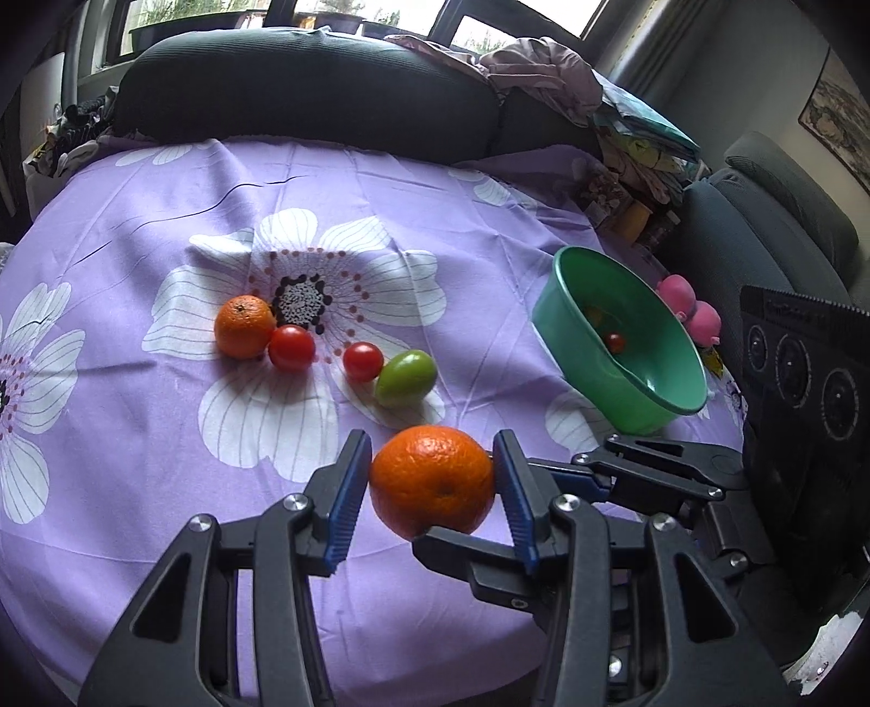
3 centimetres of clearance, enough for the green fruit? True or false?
False.

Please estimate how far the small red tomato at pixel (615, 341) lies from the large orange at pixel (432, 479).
31 centimetres.

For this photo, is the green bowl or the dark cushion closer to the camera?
The green bowl.

